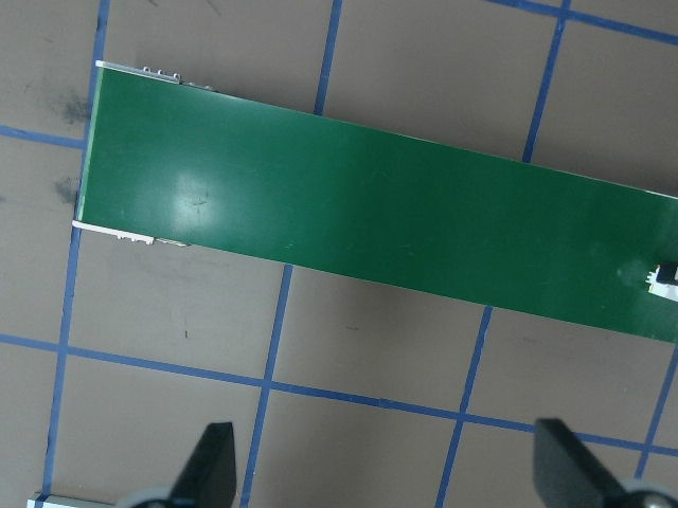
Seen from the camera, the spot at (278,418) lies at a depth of 0.59 meters.
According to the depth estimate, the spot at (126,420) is 0.58 meters from the camera.
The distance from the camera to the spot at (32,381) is 0.57 meters.
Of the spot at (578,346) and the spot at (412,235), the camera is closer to the spot at (412,235).
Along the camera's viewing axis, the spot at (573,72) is 0.55 meters out.
